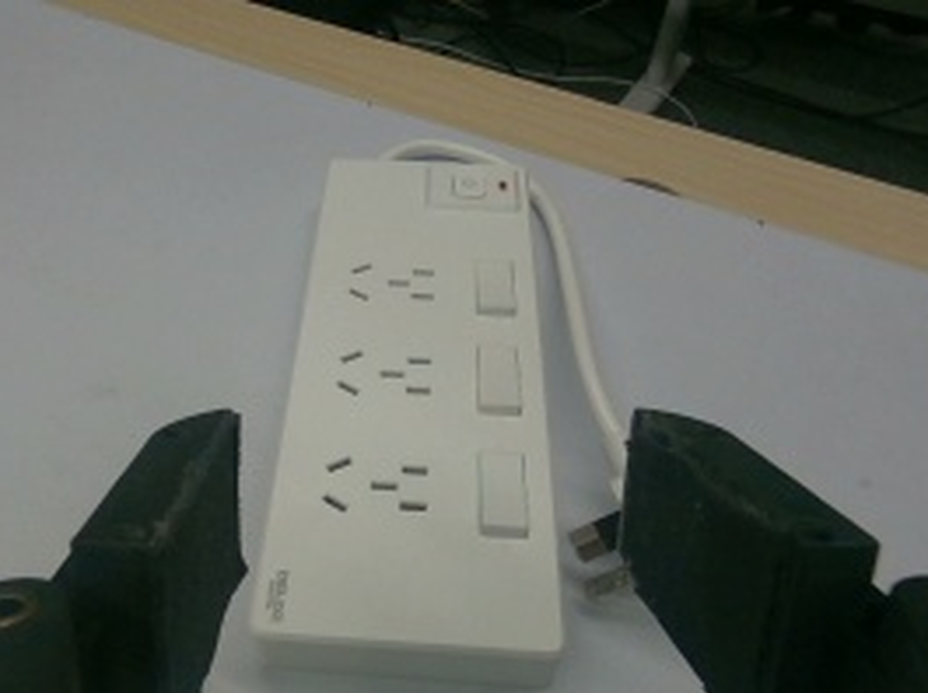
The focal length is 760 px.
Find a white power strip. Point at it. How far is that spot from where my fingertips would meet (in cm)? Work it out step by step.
Where the fingertips would meet: pixel (423, 463), depth ≈ 11.2 cm
White power strip: pixel (407, 589), depth ≈ 21.1 cm
Ahead = object depth - fingertip depth = 21.1 - 11.2 = 9.9 cm
Right of the fingertips ≈ 0.4 cm
Down from the fingertips ≈ 4.1 cm
Distance = √(ahead² + right² + down²) = √(9.9² + 0.4² + 4.1²) = 10.7 cm
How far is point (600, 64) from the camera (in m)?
1.634
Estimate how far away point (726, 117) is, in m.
1.492
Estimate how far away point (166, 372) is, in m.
0.290
